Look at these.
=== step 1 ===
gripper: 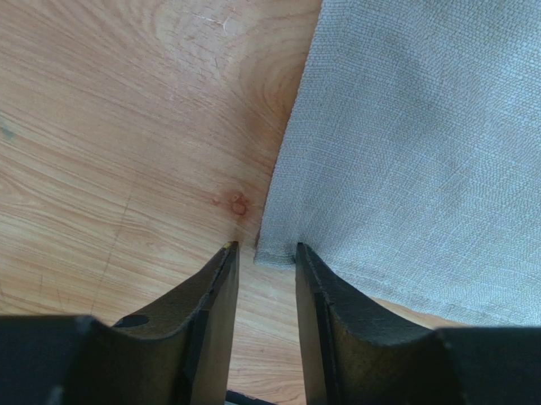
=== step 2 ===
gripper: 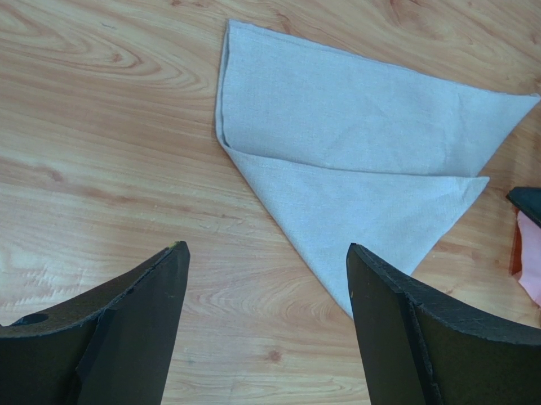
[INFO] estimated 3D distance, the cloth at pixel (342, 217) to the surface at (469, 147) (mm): 231
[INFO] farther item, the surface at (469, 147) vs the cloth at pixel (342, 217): surface at (469, 147)
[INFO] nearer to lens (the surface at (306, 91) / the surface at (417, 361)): surface at (417, 361)
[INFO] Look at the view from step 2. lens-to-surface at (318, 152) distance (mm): 402
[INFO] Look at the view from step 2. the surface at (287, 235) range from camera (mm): 387
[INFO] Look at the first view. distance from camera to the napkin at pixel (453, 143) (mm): 127
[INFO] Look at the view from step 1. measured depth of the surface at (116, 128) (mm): 131
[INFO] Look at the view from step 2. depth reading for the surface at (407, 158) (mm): 458
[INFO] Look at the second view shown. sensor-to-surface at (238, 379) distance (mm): 367
